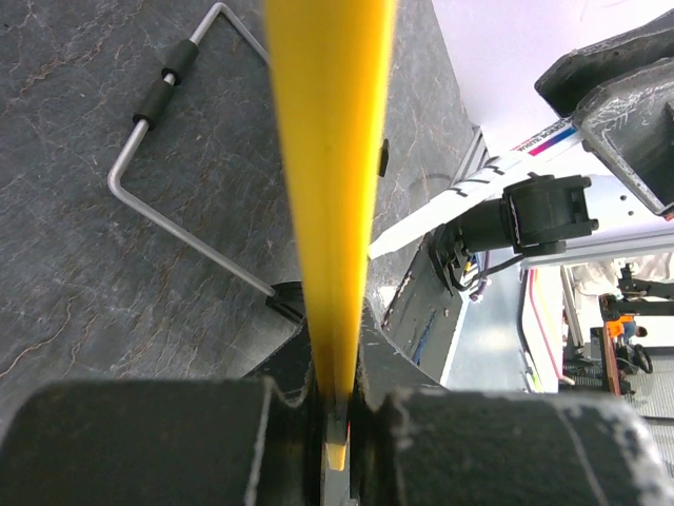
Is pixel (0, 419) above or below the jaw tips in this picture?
below

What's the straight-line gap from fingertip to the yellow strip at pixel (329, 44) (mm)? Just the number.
119

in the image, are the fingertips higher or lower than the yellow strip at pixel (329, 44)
lower

